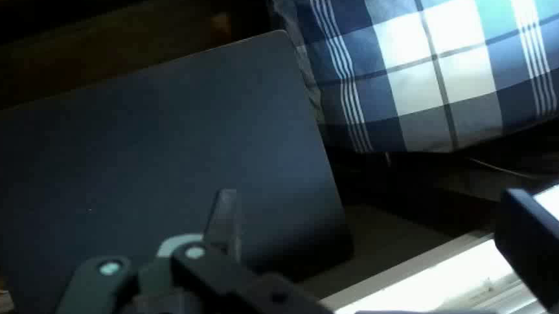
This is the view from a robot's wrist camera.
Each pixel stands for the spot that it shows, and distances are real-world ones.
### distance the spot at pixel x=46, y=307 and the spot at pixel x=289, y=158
Approx. 15.3 in.

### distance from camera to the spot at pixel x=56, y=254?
Approx. 25.1 in.

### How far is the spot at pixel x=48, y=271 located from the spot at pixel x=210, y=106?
Approx. 12.3 in.

